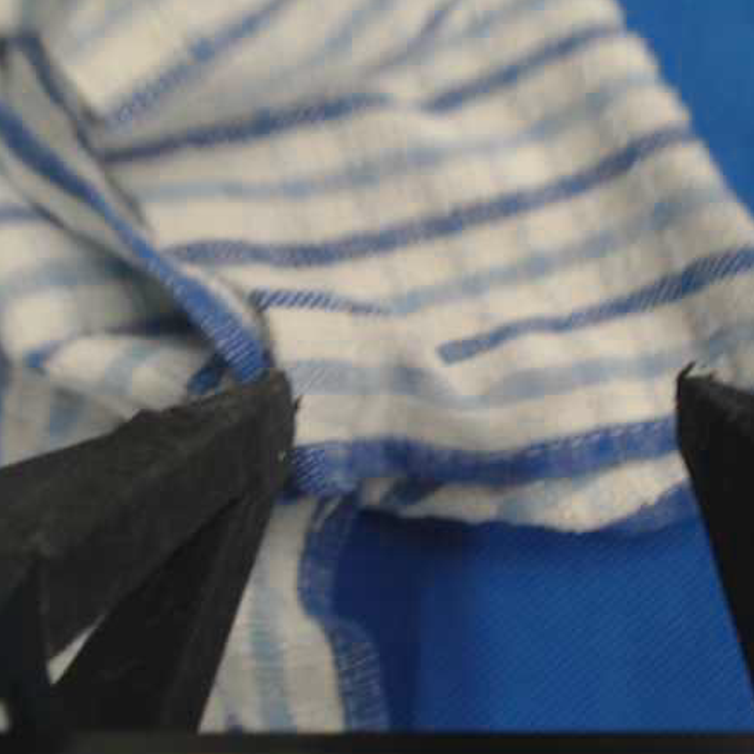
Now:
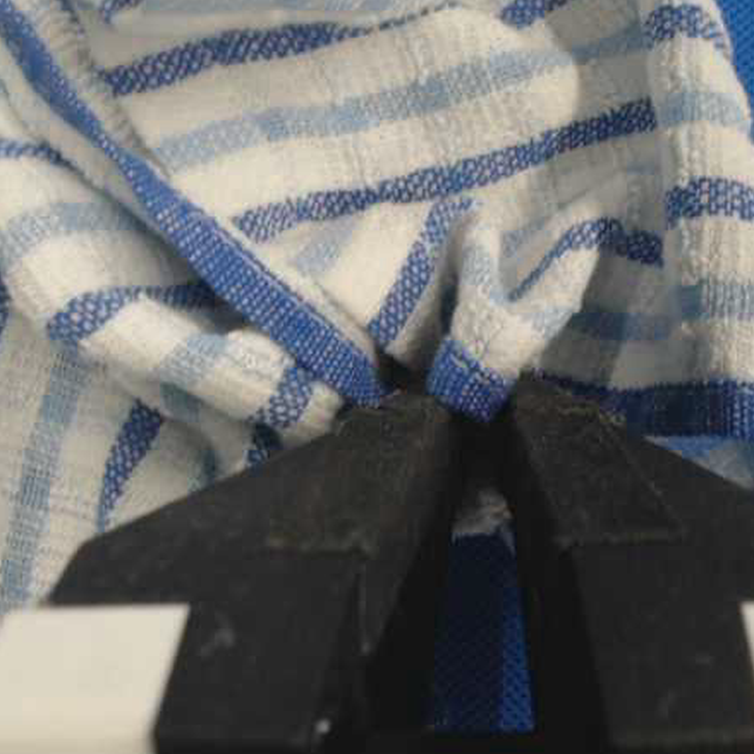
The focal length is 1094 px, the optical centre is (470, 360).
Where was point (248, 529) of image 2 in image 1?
on the gripper
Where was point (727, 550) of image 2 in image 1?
on the gripper
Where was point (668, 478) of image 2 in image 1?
on the gripper
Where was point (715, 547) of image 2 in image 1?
on the gripper
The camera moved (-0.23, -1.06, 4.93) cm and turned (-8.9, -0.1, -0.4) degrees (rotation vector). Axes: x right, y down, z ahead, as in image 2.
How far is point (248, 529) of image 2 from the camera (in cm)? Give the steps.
In image 1: it moves with the camera, so can't triangulate
Depth ≈ 8.9 cm
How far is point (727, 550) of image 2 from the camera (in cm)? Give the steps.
In image 1: it moves with the camera, so can't triangulate
Depth ≈ 8.5 cm
